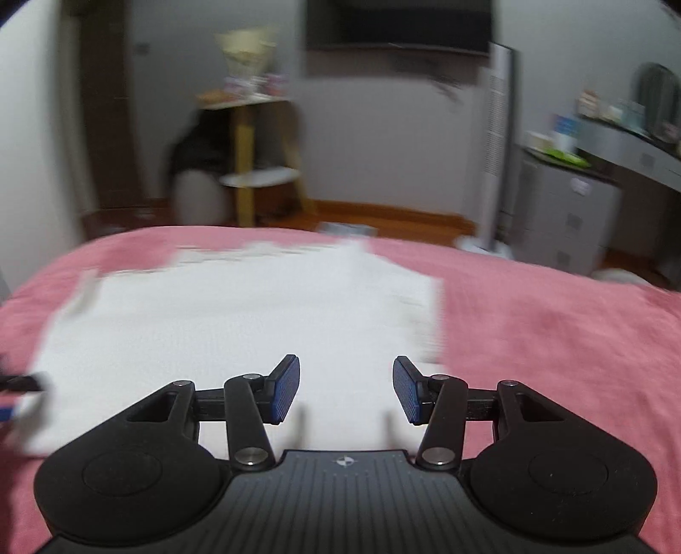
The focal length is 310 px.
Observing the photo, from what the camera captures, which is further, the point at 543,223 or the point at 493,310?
the point at 543,223

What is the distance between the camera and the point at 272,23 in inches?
51.23

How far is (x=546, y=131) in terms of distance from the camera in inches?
47.16

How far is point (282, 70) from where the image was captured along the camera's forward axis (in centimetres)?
147.0

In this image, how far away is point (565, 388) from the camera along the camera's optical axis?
21.5 cm

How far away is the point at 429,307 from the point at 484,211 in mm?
1263

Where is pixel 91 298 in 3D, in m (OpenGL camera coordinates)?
(-0.338, -0.013, -0.324)

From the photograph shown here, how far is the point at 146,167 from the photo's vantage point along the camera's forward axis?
2032 mm

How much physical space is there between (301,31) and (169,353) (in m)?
1.703

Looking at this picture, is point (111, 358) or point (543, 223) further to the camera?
point (543, 223)

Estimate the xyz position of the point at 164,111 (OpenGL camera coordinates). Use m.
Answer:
(-1.292, 1.269, -1.742)

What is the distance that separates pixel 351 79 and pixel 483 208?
95.9cm

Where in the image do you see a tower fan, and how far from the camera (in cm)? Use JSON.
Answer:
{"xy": [498, 144], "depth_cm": 116.0}

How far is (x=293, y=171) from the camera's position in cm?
167.1

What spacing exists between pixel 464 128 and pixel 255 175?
1141 mm

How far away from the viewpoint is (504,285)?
1.109 feet

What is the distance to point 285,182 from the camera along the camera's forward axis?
1708 millimetres

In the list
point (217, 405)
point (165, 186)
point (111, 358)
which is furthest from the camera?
point (165, 186)

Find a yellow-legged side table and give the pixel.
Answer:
(251, 141)

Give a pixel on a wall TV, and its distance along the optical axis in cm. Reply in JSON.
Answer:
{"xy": [400, 21], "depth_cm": 109.8}
